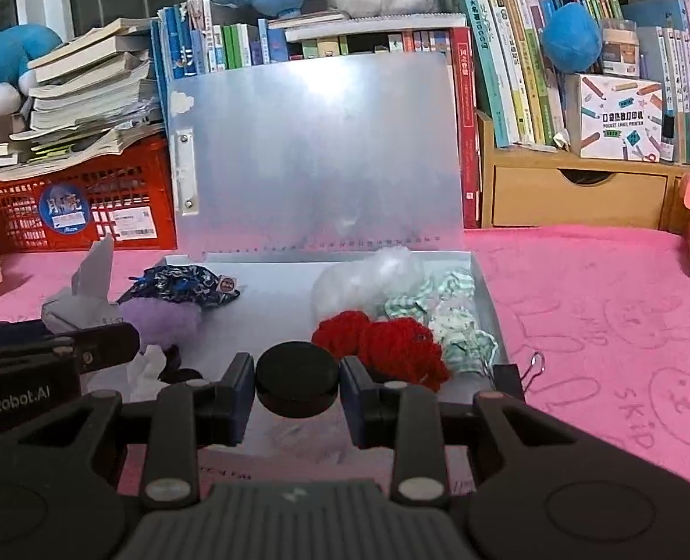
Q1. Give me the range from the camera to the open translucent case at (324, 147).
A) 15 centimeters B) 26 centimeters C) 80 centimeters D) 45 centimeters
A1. D)

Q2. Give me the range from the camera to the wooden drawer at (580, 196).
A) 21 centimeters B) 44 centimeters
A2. B)

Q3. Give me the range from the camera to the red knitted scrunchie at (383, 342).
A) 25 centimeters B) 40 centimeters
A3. A)

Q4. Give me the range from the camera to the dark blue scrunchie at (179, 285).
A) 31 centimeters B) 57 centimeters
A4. A)

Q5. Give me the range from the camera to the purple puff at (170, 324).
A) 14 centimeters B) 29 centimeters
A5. B)

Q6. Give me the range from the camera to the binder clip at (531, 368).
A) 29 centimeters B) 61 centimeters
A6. A)

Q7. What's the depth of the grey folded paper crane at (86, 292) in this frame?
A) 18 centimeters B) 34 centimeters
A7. A)

